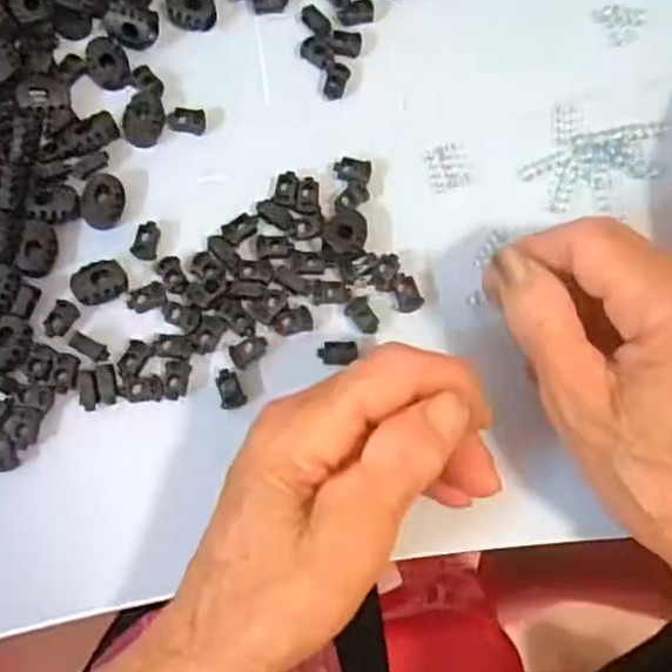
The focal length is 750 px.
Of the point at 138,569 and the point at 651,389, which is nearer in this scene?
the point at 651,389

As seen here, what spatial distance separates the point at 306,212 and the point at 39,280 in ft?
0.362

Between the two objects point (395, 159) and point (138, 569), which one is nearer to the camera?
point (138, 569)

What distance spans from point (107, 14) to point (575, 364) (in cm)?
24.0

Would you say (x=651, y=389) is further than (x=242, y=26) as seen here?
No

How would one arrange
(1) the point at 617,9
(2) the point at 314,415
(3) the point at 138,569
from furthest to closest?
1. (1) the point at 617,9
2. (3) the point at 138,569
3. (2) the point at 314,415

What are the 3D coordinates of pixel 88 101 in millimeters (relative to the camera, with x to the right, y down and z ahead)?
(-104, -99, 312)

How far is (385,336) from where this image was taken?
0.972ft

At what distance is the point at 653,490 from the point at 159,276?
0.193 m

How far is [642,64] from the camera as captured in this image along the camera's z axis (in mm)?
328

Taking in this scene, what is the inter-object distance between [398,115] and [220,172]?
80 millimetres

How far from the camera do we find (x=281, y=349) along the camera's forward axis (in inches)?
11.51

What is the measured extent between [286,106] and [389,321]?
4.16 inches

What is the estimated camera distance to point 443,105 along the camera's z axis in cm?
32.2

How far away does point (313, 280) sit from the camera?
0.298 meters

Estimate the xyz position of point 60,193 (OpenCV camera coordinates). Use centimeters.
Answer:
(-11.2, -5.8, 30.1)

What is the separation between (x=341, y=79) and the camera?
319 mm

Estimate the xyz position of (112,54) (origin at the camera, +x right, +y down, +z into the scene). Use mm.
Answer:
(-96, -121, 318)

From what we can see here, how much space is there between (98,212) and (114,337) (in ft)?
0.176

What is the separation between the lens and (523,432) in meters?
0.289

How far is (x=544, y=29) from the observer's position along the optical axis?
1.085 ft

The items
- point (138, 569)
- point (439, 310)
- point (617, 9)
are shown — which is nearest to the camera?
point (138, 569)

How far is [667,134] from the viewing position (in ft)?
1.046
